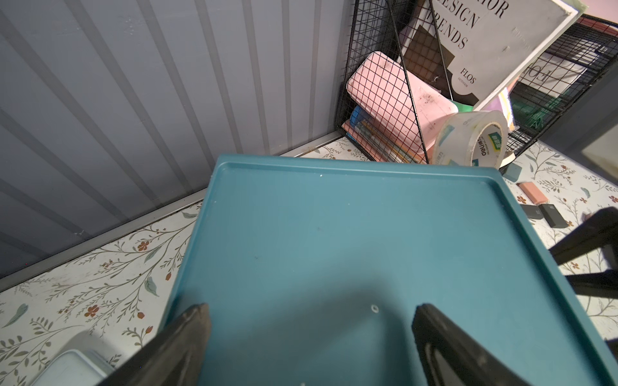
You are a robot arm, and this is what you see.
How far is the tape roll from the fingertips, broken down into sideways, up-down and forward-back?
Right 226 mm, up 21 mm, forward 236 mm
